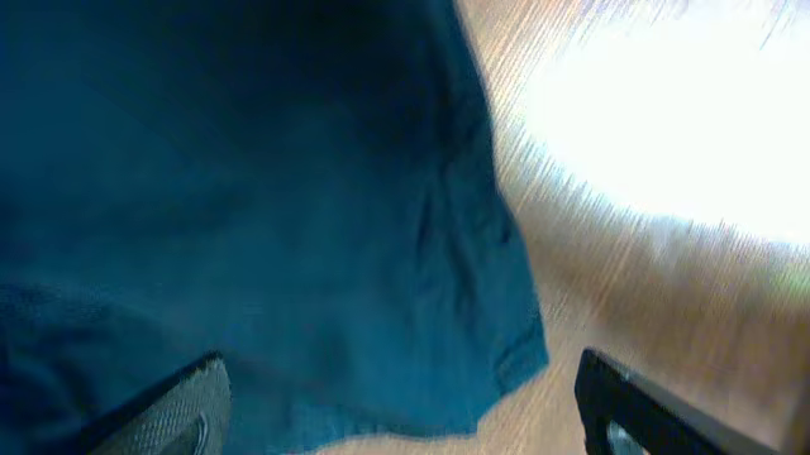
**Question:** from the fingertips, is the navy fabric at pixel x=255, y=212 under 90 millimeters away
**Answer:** No.

